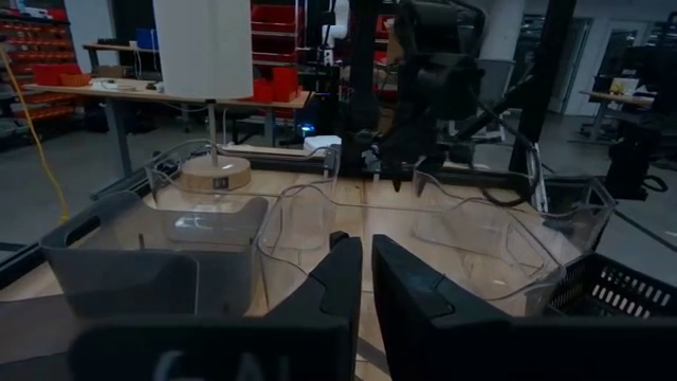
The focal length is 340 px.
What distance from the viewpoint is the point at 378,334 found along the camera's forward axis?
34.9cm

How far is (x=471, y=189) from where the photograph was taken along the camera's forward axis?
73.3 cm

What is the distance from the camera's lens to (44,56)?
3379 mm

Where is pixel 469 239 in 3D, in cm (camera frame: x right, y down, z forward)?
(20.1, 7.3, 53.7)

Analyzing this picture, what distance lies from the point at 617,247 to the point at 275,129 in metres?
2.51

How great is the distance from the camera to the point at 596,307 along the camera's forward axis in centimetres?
41.5

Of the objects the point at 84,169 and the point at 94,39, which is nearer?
the point at 84,169

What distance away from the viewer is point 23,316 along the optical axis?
0.34 meters

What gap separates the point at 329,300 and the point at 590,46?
18.902 feet

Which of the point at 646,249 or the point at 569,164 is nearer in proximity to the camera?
the point at 646,249

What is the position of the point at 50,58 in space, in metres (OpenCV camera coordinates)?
(-2.943, -1.362, 3.426)

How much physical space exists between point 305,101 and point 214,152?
1.60 meters

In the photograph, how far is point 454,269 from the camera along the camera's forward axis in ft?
1.52

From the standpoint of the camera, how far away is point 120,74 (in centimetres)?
284.6

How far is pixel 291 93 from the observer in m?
2.23

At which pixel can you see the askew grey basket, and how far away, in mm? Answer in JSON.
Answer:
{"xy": [148, 260], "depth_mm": 314}

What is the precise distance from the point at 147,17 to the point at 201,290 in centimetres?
438.2
